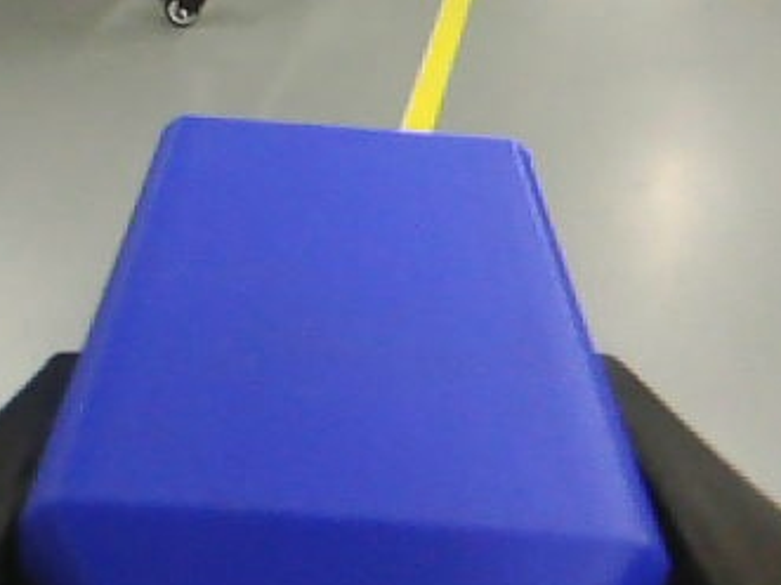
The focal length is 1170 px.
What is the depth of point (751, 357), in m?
1.58
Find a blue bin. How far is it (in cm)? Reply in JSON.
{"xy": [333, 303], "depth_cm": 11.2}
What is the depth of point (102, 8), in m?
2.31
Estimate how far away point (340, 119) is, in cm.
198.9
